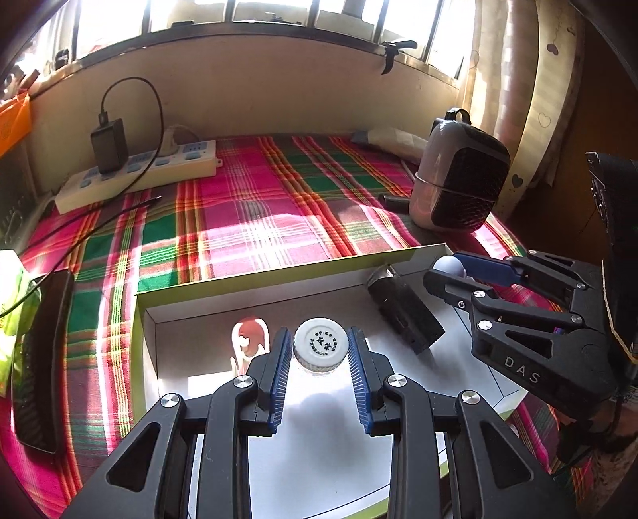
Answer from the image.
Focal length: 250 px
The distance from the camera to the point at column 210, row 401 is 3 in.
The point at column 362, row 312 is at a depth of 7 in.
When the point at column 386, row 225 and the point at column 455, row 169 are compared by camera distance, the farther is the point at column 386, row 225.
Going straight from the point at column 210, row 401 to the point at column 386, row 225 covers 10 in.
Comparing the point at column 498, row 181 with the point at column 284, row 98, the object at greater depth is the point at column 284, row 98.
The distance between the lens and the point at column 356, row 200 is 11 in.
